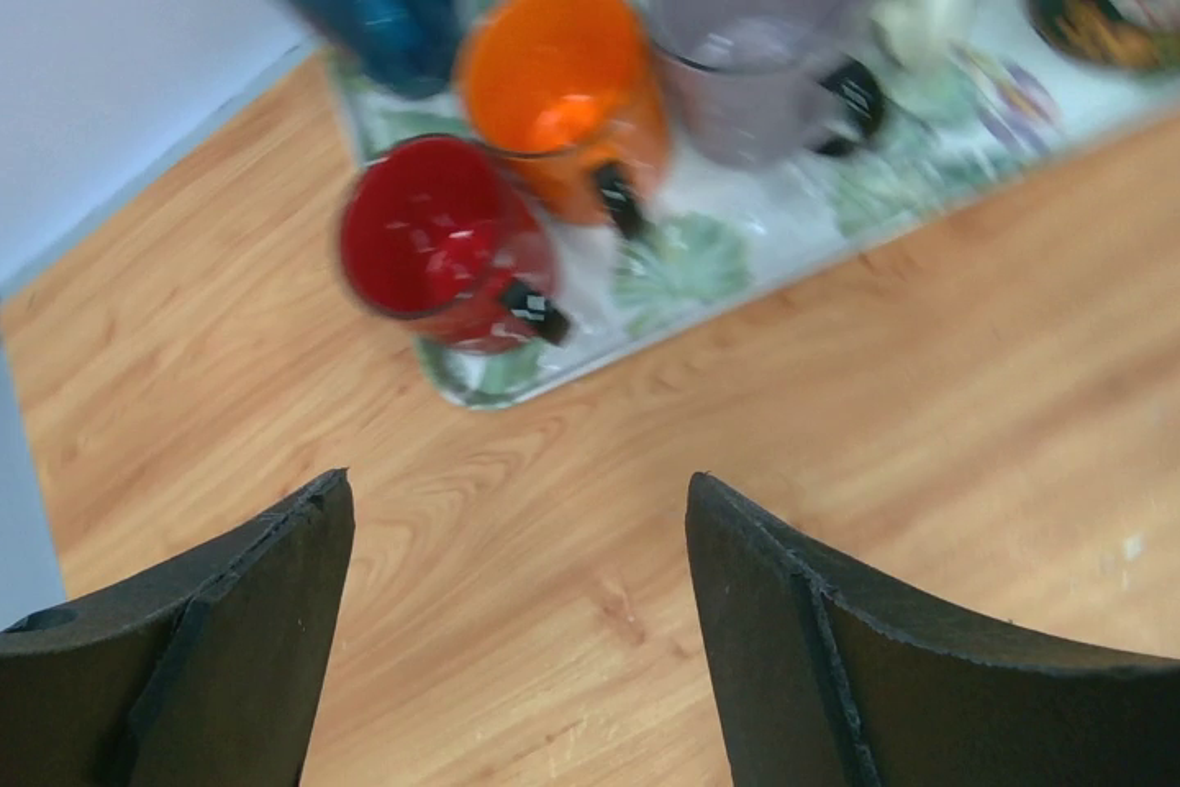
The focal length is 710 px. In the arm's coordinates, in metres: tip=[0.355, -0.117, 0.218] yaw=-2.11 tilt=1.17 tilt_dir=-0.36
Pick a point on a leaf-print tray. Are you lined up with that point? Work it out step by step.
Leaf-print tray: at (1015, 105)
Where the gripper would land if lowered straight down: (681, 538)
Gap right in the image ≈ 0.160 m
Gap up in the image ≈ 0.192 m
Image right, in the arm's axes = (cos(yaw), sin(yaw)) = (cos(-2.11), sin(-2.11)) = (-0.513, -0.858)
Image up, in the arm's axes = (-sin(yaw), cos(yaw)) = (0.858, -0.513)
Move = gap right × image right + gap up × image up = 0.160 × (-0.513, -0.858) + 0.192 × (0.858, -0.513) = (0.083, -0.236) m
Target = tip + move = (0.355, -0.117) + (0.083, -0.236) = (0.438, -0.353) m
Length of the move = √(0.083² + (-0.236)²) = 0.250 m
Lined up (within 0.02 m)? 0.250 ≥ 0.02, so no
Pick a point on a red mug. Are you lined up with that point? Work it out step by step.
Red mug: at (446, 253)
Where the gripper would land if lowered straight down: (681, 538)
Gap right in the image ≈ -0.122 m
Gap up in the image ≈ 0.157 m
Image right, in the arm's axes = (cos(yaw), sin(yaw)) = (cos(-2.11), sin(-2.11)) = (-0.513, -0.858)
Image up, in the arm's axes = (-sin(yaw), cos(yaw)) = (0.858, -0.513)
Move = gap right × image right + gap up × image up = -0.122 × (-0.513, -0.858) + 0.157 × (0.858, -0.513) = (0.197, 0.024) m
Target = tip + move = (0.355, -0.117) + (0.197, 0.024) = (0.552, -0.093) m
Length of the move = √(0.197² + 0.024²) = 0.198 m
Lined up (within 0.02 m)? 0.198 ≥ 0.02, so no
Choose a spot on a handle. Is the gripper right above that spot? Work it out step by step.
Handle: at (851, 81)
Where the gripper would land if lowered straight down: (681, 538)
Gap right in the image ≈ 0.086 m
Gap up in the image ≈ 0.167 m
Image right, in the arm's axes = (cos(yaw), sin(yaw)) = (cos(-2.11), sin(-2.11)) = (-0.513, -0.858)
Image up, in the arm's axes = (-sin(yaw), cos(yaw)) = (0.858, -0.513)
Move = gap right × image right + gap up × image up = 0.086 × (-0.513, -0.858) + 0.167 × (0.858, -0.513) = (0.099, -0.159) m
Target = tip + move = (0.355, -0.117) + (0.099, -0.159) = (0.454, -0.276) m
Length of the move = √(0.099² + (-0.159)²) = 0.187 m
Lined up (within 0.02 m)? 0.187 ≥ 0.02, so no
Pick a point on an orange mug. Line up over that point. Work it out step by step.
Orange mug: at (556, 81)
Where the gripper would land if lowered straight down: (681, 538)
Gap right in the image ≈ -0.043 m
Gap up in the image ≈ 0.220 m
Image right, in the arm's axes = (cos(yaw), sin(yaw)) = (cos(-2.11), sin(-2.11)) = (-0.513, -0.858)
Image up, in the arm's axes = (-sin(yaw), cos(yaw)) = (0.858, -0.513)
Move = gap right × image right + gap up × image up = -0.043 × (-0.513, -0.858) + 0.220 × (0.858, -0.513) = (0.211, -0.076) m
Target = tip + move = (0.355, -0.117) + (0.211, -0.076) = (0.566, -0.193) m
Length of the move = √(0.211² + (-0.076)²) = 0.224 m
Lined up before the move (within 0.02 m)? 0.224 ≥ 0.02, so no
